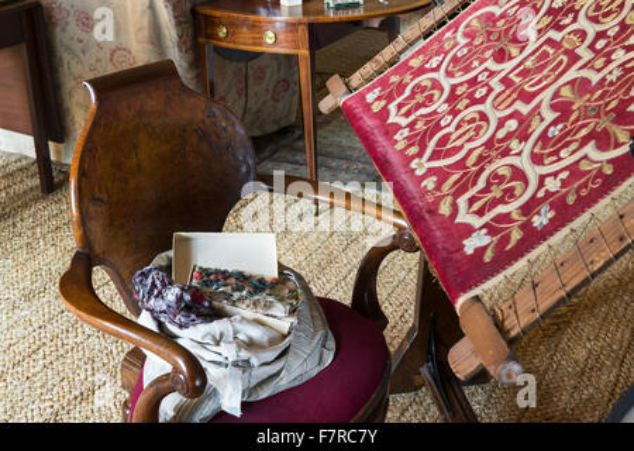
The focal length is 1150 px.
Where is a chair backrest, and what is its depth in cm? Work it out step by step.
Pixel: (152, 168)
Edges: (110, 275), (186, 89)
Span in the image = √((186 - 110)² + (275 - 89)²) = 201 px
Physical span ≈ 39.5 cm
Depth = focal length · physical span / span in the image = 1150 · 39.5 / 201 = 226.0 cm
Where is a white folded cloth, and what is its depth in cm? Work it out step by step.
Pixel: (243, 360)
Edges: (144, 384), (333, 338)
Span in the image = √((333 - 144)² + (384 - 338)²) = 195 px
Physical span ≈ 34.5 cm
Depth = focal length · physical span / span in the image = 1150 · 34.5 / 195 = 203.5 cm
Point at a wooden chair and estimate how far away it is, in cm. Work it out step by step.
Pixel: (195, 190)
Edges: (85, 83), (352, 419)
Span in the image = √((352 - 85)² + (419 - 83)²) = 429 px
Physical span ≈ 82.8 cm
Depth = focal length · physical span / span in the image = 1150 · 82.8 / 429 = 222.0 cm
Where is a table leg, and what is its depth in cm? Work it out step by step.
Pixel: (37, 107)
Edges: (26, 13), (47, 193)
Span in the image = √((47 - 26)² + (193 - 13)²) = 181 px
Physical span ≈ 57.4 cm
Depth = focal length · physical span / span in the image = 1150 · 57.4 / 181 = 364.7 cm
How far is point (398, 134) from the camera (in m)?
2.233
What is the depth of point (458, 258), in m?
1.967
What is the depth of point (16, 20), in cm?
344.8
